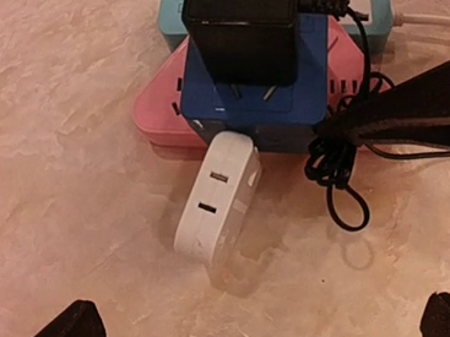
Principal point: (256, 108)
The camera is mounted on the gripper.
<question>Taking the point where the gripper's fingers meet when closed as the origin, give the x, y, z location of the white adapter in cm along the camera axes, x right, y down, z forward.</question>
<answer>(-1.6, -1.7, 6.7)</answer>
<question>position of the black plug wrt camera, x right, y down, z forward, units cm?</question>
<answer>(-0.4, -2.3, 13.3)</answer>
